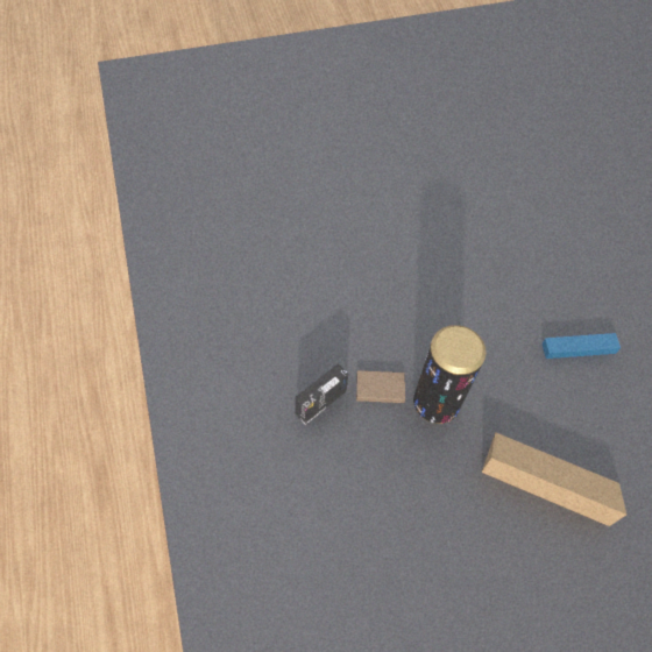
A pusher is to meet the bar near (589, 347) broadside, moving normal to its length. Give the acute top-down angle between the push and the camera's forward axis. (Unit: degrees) 5°
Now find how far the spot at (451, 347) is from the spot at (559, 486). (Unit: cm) 18.1cm
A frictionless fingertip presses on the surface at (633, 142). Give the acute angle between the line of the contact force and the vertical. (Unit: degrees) 0°
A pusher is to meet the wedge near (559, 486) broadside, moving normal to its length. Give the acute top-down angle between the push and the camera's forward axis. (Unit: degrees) 24°
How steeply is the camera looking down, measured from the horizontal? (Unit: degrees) 60°
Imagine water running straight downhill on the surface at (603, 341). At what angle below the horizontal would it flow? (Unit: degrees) 0°
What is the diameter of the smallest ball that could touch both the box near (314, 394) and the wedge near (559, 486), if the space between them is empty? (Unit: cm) 16.8cm
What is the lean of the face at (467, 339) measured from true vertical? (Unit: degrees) 90°
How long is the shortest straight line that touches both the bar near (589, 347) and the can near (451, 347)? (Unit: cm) 11.8cm
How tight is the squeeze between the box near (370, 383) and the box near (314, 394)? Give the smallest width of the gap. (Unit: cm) 1.2cm
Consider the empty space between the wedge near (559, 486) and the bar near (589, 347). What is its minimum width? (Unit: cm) 11.3cm
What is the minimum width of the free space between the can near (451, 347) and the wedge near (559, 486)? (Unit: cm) 4.5cm
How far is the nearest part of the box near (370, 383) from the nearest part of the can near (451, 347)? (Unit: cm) 1.0cm
